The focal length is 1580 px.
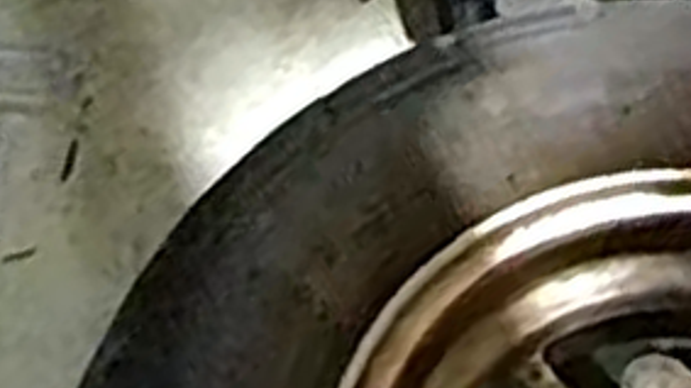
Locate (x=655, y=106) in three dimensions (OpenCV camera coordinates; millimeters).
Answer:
(73, -21, 366)

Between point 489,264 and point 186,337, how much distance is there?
0.070 m

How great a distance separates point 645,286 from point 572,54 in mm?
57

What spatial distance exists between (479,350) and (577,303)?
0.089 feet

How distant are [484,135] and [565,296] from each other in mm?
43

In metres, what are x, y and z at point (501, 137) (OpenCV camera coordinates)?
(0.036, -0.013, 0.361)

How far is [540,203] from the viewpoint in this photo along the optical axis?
35.9 cm

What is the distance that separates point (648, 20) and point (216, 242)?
117 millimetres

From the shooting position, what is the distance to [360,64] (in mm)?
502

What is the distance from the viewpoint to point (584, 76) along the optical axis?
1.204 ft

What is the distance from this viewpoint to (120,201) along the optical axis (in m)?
0.476

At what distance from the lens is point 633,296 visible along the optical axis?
368 mm

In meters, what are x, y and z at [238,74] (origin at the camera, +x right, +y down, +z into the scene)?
(-0.034, -0.038, 0.502)

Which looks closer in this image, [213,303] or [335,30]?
[213,303]

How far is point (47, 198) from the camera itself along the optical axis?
1.565ft

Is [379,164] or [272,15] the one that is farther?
[272,15]

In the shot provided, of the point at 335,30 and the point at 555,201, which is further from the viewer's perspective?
the point at 335,30

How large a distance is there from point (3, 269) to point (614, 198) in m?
0.194

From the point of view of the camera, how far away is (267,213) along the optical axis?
0.348 meters

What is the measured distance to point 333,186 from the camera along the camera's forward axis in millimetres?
351

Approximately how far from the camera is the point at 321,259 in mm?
343
